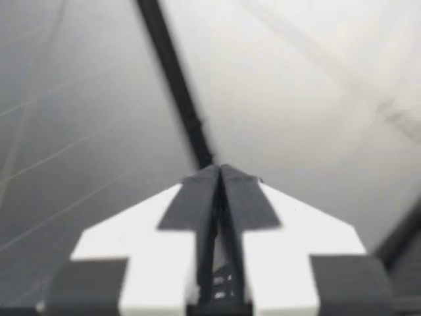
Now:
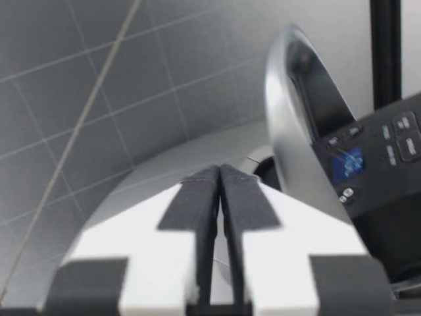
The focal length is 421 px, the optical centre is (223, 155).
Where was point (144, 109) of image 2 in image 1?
out of view
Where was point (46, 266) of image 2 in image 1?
out of view
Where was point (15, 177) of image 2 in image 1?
out of view
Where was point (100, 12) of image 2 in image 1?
out of view
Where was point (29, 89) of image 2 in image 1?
out of view
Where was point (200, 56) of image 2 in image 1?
[62, 252]
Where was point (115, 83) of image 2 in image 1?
out of view
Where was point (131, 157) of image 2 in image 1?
out of view
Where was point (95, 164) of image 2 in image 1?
out of view
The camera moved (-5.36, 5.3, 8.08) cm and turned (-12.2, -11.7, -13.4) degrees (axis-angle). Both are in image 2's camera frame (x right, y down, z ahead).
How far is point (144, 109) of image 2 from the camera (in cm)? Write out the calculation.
Match in image 1: out of view, so can't triangulate
Depth: about 32.3 cm
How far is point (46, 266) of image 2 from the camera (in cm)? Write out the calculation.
Match in image 1: out of view, so can't triangulate
Depth: about 34.8 cm
